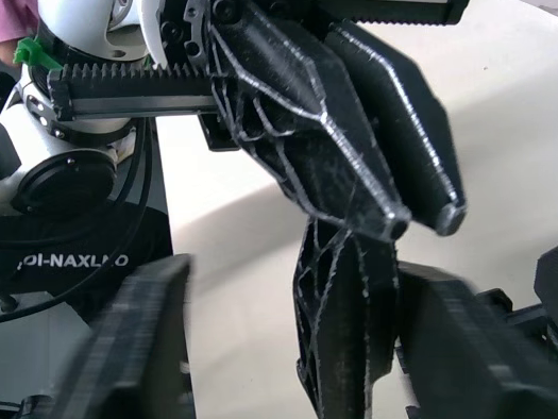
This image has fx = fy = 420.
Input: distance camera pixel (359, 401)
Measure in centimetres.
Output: about 9.1 cm
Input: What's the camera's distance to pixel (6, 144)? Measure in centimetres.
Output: about 23.9 cm
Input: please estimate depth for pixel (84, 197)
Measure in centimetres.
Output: about 27.1 cm
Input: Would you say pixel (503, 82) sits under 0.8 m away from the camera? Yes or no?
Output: yes
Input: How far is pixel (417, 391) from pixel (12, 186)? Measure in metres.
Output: about 0.252 m
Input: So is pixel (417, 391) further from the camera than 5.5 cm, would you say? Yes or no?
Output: yes
